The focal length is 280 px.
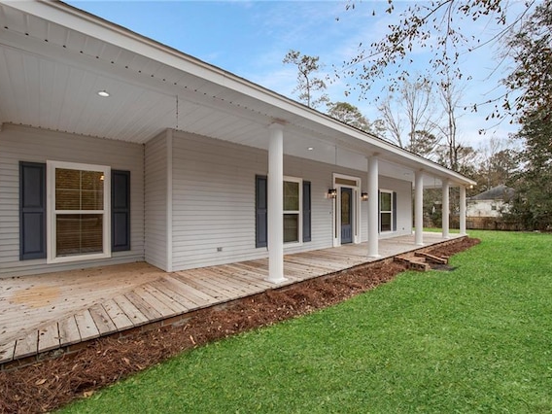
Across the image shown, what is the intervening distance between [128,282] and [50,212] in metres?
2.09

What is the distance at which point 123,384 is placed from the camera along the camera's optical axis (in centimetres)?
226

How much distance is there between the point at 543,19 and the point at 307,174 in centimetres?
514

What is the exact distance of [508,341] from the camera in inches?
117

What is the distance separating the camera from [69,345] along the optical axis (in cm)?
243

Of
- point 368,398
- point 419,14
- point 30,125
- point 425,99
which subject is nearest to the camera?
point 368,398

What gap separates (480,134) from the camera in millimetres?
3631

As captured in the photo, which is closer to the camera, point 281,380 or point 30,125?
point 281,380

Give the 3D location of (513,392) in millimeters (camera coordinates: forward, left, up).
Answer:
(2146, -1816, -1415)

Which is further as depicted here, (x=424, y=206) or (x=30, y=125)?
(x=424, y=206)

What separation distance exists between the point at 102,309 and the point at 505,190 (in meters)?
22.8

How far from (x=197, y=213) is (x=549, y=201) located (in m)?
18.9

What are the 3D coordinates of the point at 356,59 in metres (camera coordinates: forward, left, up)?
(3.75, -1.07, 1.98)

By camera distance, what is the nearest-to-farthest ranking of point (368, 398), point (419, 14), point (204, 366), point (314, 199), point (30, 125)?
point (368, 398), point (204, 366), point (419, 14), point (30, 125), point (314, 199)

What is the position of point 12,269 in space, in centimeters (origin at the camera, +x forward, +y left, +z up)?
(458, 440, -104)

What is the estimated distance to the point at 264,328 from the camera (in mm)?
3306

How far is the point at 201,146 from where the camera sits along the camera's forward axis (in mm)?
5518

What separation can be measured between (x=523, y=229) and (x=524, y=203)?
164cm

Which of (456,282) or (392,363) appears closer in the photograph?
(392,363)

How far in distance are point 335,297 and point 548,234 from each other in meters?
16.0

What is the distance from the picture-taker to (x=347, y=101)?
753 inches

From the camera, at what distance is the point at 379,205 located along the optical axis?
1109 cm

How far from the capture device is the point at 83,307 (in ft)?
10.7
